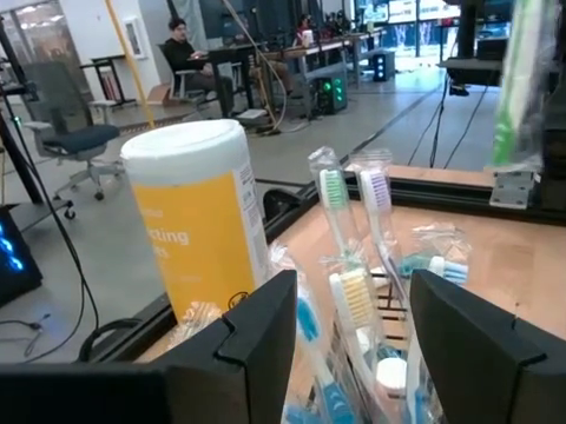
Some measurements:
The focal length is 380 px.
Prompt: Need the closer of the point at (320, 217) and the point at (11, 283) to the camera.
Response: the point at (320, 217)

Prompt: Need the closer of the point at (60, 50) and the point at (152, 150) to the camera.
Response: the point at (152, 150)

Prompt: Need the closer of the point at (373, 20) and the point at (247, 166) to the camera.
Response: the point at (247, 166)

